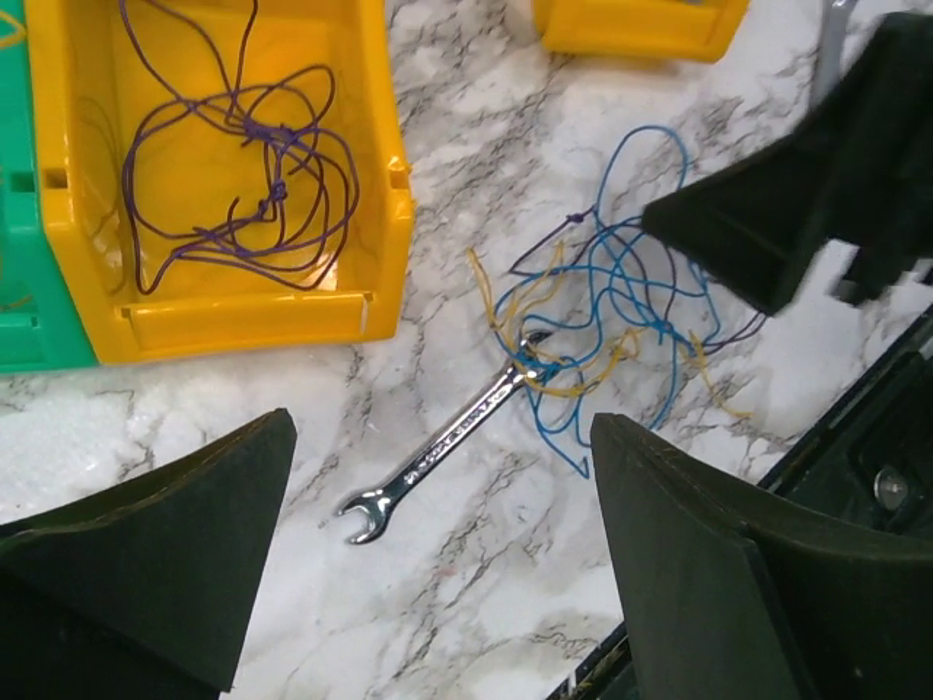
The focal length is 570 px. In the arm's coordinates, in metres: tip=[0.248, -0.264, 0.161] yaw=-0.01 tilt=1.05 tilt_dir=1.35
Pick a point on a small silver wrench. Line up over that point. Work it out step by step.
Small silver wrench: at (376, 502)
Going straight down, the gripper lands at: (361, 432)
Gap right in the picture ≈ 0.007 m
Gap up in the picture ≈ -0.034 m
Picture right, in the arm's axes = (cos(yaw), sin(yaw)) = (cos(-0.01), sin(-0.01)) = (1.000, -0.010)
Picture up, in the arm's axes = (-sin(yaw), cos(yaw)) = (0.010, 1.000)
Move = gap right × picture right + gap up × picture up = 0.007 × (1.000, -0.010) + (-0.034) × (0.010, 1.000) = (0.007, -0.034) m
Goal = tip + move = (0.248, -0.264) + (0.007, -0.034) = (0.255, -0.298) m
Distance to move = √(0.007² + (-0.034)²) = 0.035 m
Lined up already (within 0.02 m)? 0.035 ≥ 0.02, so no
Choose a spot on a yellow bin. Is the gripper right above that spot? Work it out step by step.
Yellow bin: at (694, 29)
Going straight down, the gripper lands at: (361, 432)
Gap right in the picture ≈ 0.178 m
Gap up in the picture ≈ 0.229 m
Picture right, in the arm's axes = (cos(yaw), sin(yaw)) = (cos(-0.01), sin(-0.01)) = (1.000, -0.010)
Picture up, in the arm's axes = (-sin(yaw), cos(yaw)) = (0.010, 1.000)
Move = gap right × picture right + gap up × picture up = 0.178 × (1.000, -0.010) + 0.229 × (0.010, 1.000) = (0.180, 0.227) m
Goal = tip + move = (0.248, -0.264) + (0.180, 0.227) = (0.428, -0.037) m
Distance to move = √(0.180² + 0.227²) = 0.290 m
Lined up (within 0.02 m)? 0.290 ≥ 0.02, so no
